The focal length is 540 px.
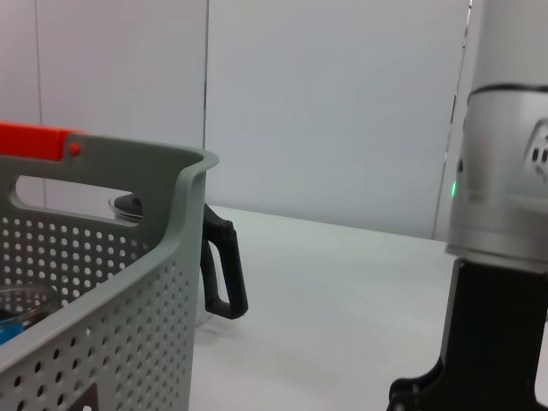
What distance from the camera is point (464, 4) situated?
758 millimetres

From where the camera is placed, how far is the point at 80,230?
0.41 metres

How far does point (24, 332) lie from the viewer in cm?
19.3

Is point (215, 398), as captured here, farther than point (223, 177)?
No

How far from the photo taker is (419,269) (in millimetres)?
716

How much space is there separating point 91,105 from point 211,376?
0.34m

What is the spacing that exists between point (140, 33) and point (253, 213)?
0.33 meters

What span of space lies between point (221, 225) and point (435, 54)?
47.1 centimetres

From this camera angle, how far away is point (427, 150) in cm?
82.2

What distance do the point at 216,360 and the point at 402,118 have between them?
1.634 feet

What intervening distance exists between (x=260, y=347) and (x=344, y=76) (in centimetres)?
47.3

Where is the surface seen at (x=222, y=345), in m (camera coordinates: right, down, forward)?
(-0.047, 0.128, 0.498)

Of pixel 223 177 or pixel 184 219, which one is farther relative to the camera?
pixel 223 177

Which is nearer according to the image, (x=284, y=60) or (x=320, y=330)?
(x=320, y=330)

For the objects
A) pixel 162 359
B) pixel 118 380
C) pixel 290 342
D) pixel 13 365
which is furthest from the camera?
pixel 290 342

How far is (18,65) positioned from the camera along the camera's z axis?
1.661ft

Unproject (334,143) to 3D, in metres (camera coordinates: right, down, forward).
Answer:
(0.095, -0.098, 0.854)

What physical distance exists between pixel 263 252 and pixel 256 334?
0.723ft

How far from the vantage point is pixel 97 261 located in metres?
0.41

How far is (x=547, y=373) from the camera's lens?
496 millimetres

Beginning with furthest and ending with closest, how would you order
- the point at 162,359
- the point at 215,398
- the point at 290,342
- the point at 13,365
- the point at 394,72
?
the point at 394,72
the point at 290,342
the point at 215,398
the point at 162,359
the point at 13,365

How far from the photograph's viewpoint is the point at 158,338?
0.977 ft

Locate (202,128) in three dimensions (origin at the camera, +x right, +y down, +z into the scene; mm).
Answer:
(-119, -128, 898)
